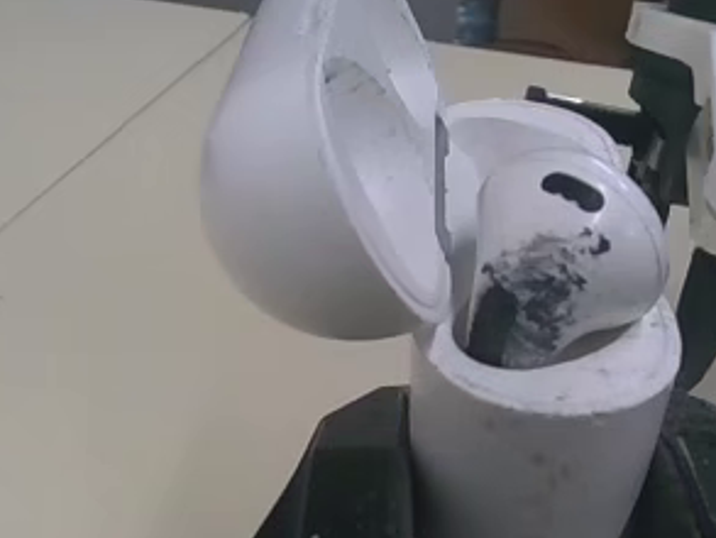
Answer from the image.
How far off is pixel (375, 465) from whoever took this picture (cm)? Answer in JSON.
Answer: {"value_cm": 7}
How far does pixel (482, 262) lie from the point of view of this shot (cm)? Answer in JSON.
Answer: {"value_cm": 7}
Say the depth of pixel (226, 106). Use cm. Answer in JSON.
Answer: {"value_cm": 6}
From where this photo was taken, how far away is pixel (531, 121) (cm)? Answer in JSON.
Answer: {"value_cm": 8}
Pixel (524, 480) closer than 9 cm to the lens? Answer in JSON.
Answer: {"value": true}
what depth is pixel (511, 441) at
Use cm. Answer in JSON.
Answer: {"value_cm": 7}
